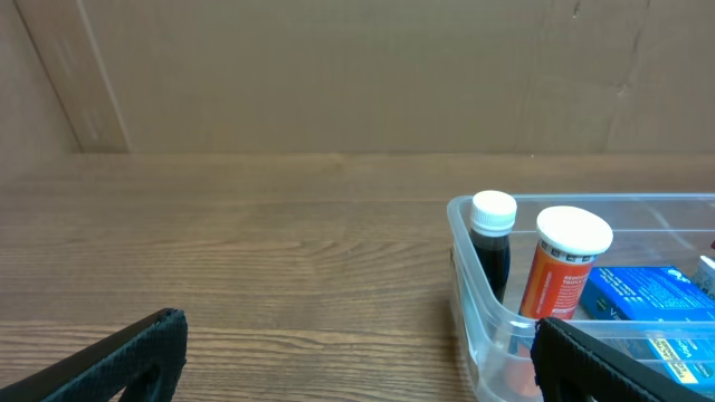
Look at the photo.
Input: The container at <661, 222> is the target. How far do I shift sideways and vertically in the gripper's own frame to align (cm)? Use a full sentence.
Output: It's 24.5 cm to the right and 7.1 cm down in the gripper's frame.
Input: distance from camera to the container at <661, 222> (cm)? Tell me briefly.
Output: Roughly 29.0 cm from the viewpoint.
